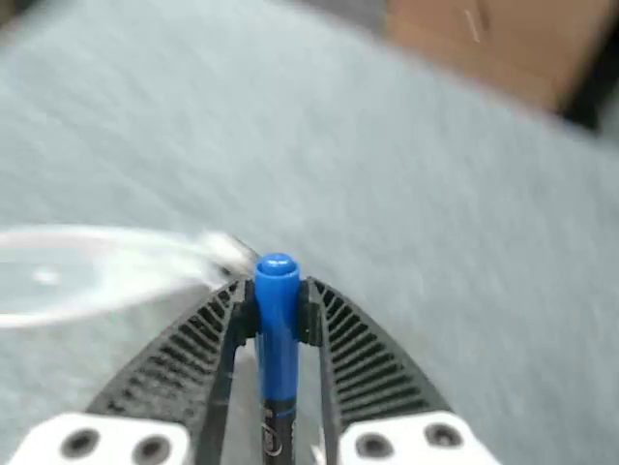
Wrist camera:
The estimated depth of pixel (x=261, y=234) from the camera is 0.42 m.
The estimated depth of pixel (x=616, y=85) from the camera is 1.32 m.
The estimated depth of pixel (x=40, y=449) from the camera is 0.07 m.
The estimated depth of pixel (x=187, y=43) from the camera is 0.57 m.
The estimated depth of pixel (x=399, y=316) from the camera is 0.37 m.
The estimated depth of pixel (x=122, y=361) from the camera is 0.37 m.
